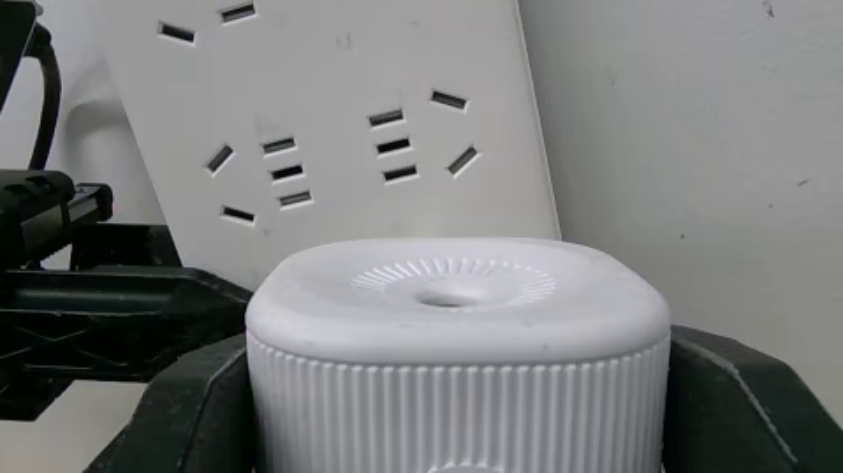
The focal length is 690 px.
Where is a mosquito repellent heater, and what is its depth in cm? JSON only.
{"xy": [460, 392], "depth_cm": 7.6}
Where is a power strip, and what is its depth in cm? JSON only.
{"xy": [308, 14], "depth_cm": 12.6}
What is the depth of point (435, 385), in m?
0.08
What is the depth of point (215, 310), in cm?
14.3
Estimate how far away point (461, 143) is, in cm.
13.5
